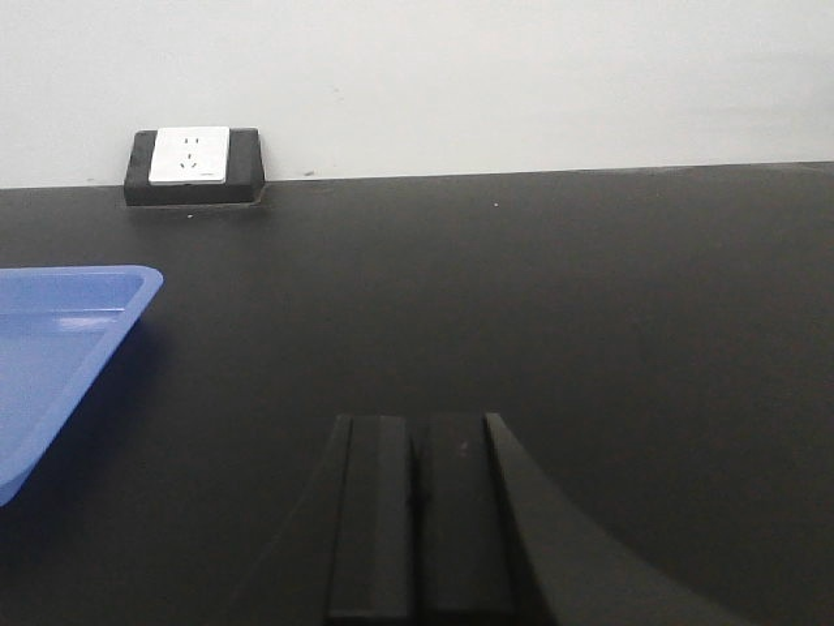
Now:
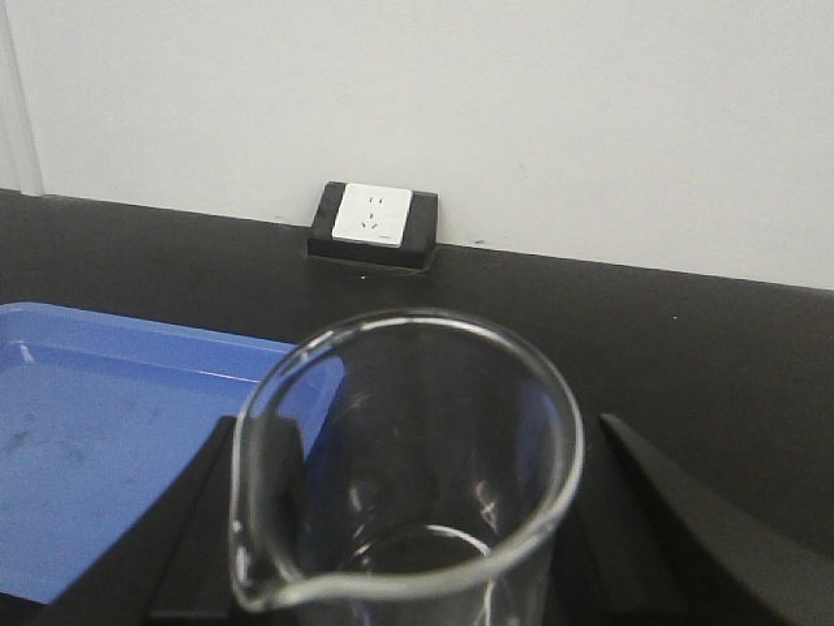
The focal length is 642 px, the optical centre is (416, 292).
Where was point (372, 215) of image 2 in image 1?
[190, 156]
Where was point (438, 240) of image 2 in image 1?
[267, 177]
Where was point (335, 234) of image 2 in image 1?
[153, 178]
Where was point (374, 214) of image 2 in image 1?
[192, 154]
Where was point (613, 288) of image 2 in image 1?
[441, 192]
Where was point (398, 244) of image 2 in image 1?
[222, 179]
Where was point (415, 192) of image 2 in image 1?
[232, 129]
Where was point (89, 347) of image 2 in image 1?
out of view
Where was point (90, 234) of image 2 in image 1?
out of view
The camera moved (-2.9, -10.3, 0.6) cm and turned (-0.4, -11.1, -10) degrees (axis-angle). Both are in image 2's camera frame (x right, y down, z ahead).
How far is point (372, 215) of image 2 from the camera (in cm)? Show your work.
Same point in image 1: (190, 156)
Lens distortion: small
With the camera's turn undone = (190, 156) rotated by (0.4, 11.1, 10) degrees = (347, 132)
Disparity in y = 132 - 215 = -83 px
Pixels from centre = 132 - 292 = -160 px
Depth = (focal length * move down - pixels from centre * move ahead) / disparity = (642 * (-10.3) - (-160) * 0.6) / (-83) = (-6612.6 - (-96)) / (-83) = -6516.6 / (-83) = 78.5 cm
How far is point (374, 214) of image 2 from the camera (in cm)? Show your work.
Same point in image 1: (192, 154)
Lens distortion: small
With the camera's turn undone = (192, 154) rotated by (0.4, 11.1, 10) degrees = (350, 131)
Disparity in y = 131 - 214 = -83 px
Pixels from centre = 131 - 292 = -161 px
Depth = (focal length * move down - pixels from centre * move ahead) / disparity = (642 * (-10.3) - (-161) * 0.6) / (-83) = (-6612.6 - (-96.6)) / (-83) = -6516 / (-83) = 78.5 cm
